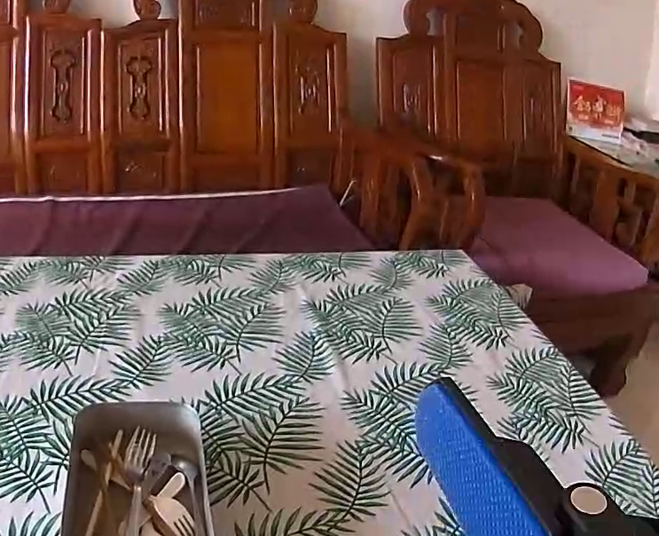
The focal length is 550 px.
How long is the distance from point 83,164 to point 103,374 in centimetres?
97.3

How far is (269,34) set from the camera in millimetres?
1439

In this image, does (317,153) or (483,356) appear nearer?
(483,356)

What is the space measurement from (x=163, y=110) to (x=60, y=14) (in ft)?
1.355

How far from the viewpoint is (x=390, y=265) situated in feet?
3.172

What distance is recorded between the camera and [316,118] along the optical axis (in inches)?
60.69

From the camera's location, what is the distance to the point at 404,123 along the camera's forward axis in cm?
162.4

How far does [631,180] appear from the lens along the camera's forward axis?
1439 mm

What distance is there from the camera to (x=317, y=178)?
5.207 ft

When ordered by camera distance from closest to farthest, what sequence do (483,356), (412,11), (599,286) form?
(483,356) → (599,286) → (412,11)

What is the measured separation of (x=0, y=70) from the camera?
125.2 cm

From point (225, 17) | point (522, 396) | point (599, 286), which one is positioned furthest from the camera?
point (225, 17)

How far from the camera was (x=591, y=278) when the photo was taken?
126.3 centimetres

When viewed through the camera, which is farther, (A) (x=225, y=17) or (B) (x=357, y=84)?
(B) (x=357, y=84)

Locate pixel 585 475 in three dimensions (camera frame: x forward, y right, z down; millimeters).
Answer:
(560, 313, 239)

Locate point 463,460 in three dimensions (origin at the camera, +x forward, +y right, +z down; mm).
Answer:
(102, 28, 38)

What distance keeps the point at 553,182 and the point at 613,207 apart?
29.3cm

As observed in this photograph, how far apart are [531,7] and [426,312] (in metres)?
1.373

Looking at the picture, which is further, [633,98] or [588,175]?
[633,98]

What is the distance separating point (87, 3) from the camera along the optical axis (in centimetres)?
130.7

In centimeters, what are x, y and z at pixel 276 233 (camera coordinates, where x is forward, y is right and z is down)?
(127.7, -12.5, -8.0)

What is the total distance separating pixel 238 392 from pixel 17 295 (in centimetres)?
38.5

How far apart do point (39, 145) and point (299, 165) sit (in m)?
0.751
